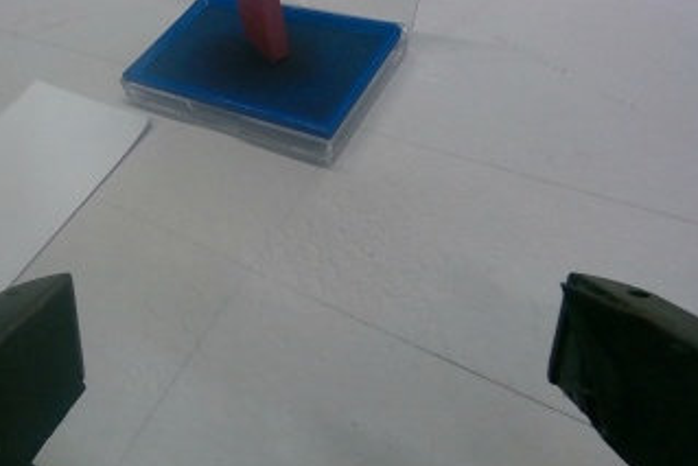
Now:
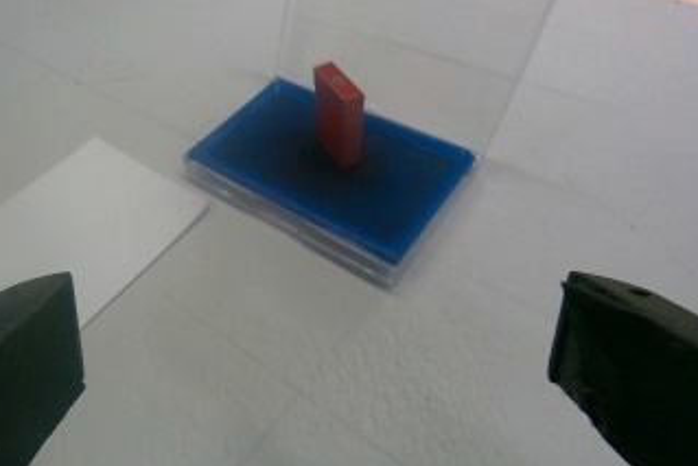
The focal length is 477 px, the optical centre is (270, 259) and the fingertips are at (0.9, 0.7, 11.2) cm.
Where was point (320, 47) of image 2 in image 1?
out of view
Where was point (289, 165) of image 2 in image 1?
[223, 69]
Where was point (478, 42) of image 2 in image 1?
out of view
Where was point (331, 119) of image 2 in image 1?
[254, 17]
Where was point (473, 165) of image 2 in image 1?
[402, 38]
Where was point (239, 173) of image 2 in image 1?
[174, 85]
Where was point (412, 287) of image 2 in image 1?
[350, 160]
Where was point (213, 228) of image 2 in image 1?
[156, 142]
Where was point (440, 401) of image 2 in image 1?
[384, 255]
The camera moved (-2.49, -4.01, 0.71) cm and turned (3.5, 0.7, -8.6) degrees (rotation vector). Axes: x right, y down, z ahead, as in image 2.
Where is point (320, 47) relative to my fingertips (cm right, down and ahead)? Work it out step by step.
In image 1: out of view, so can't triangulate
Depth ≈ 32.7 cm
Right of the camera ≈ 3.5 cm
Down from the camera ≈ -14.7 cm
From the fingertips = (right, down, depth) − fingertips = (3.5, -14.7, 32.7) − (0.9, 0.7, 11.2) = (2.6, -15.4, 21.5) cm
Is that point where the fingertips would close? no
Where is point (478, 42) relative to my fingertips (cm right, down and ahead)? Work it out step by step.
In image 1: out of view, so can't triangulate
Depth ≈ 25.8 cm
Right of the camera = (x − centre x) × depth ÷ focal length = (478 − 270) × 25.8 ÷ 477 = 11.3 cm
Down from the camera = (y − centre y) × depth ÷ focal length = (42 − 259) × 25.8 ÷ 477 = -11.7 cm
From the fingertips = (right, down, depth) − fingertips = (11.3, -11.7, 25.8) − (0.9, 0.7, 11.2) = (10.4, -12.4, 14.6) cm
Is that point where the fingertips would close? no
